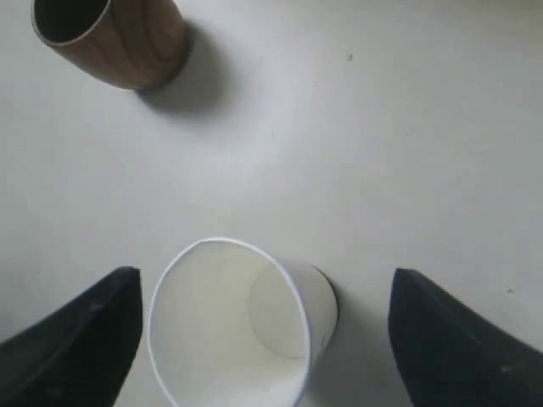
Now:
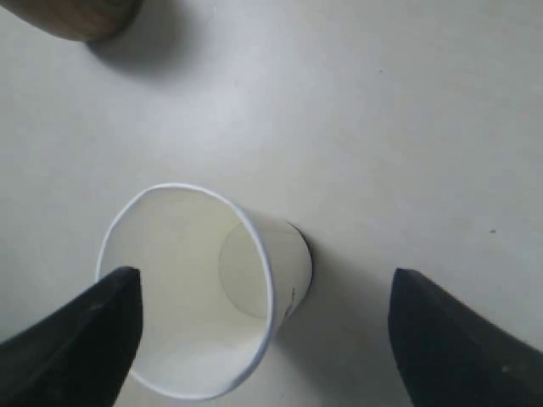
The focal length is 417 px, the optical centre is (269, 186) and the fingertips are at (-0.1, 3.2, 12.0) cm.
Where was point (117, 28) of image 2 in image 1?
[166, 79]
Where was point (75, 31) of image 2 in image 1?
[126, 82]
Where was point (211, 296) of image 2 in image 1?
[243, 337]
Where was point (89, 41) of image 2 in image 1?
[140, 91]
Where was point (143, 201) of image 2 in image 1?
[192, 253]
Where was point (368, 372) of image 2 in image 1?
out of view
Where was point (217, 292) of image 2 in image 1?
[249, 333]
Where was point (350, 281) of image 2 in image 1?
[373, 328]
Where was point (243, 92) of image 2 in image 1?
[278, 142]
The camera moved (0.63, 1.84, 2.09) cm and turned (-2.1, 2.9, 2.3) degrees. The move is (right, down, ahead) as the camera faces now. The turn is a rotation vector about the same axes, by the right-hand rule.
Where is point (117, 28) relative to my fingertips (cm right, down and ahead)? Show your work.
Same point in image 1: (166, 79)
Lens distortion: small
With the camera's turn undone = (166, 79) rotated by (2.1, -2.9, -2.3) degrees = (137, 66)
Parallax in y = 66 - 28 = 38 px
Pixels from centre = 66 - 186 = -120 px
Depth = (focal length * move down - pixels from centre * move ahead) / parallax = (417 * 1.84 - (-120) * 2.09) / 38 = (767.28 - (-250.8)) / 38 = 1018.08 / 38 = 26.8 cm
Right of the camera ~ -9.7 cm
Down from the camera ~ -10.0 cm
From the fingertips = (right, down, depth) - fingertips = (-9.7, -10.0, 26.8) - (-0.1, 3.2, 12.0) = (-9.6, -13.2, 14.8) cm
Between the fingers? no
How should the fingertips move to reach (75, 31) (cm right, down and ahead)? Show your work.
Same point in image 1: (126, 82)
Lens distortion: small
With the camera's turn undone = (126, 82) rotated by (2.1, -2.9, -2.3) degrees = (96, 70)
Parallax in y = 70 - 31 = 39 px
Pixels from centre = 70 - 186 = -116 px
Depth = (focal length * move down - pixels from centre * move ahead) / parallax = (417 * 1.84 - (-116) * 2.09) / 39 = (767.28 - (-242.44)) / 39 = 1009.72 / 39 = 25.9 cm
Right of the camera = (x - centre x) * depth / focal length = (75 - 269) * 25.9 / 417 = -12.0 cm
Down from the camera = (y - centre y) * depth / focal length = (31 - 186) * 25.9 / 417 = -9.6 cm
From the fingertips = (right, down, depth) - fingertips = (-12.0, -9.6, 25.9) - (-0.1, 3.2, 12.0) = (-11.9, -12.8, 13.9) cm
Between the fingers? no
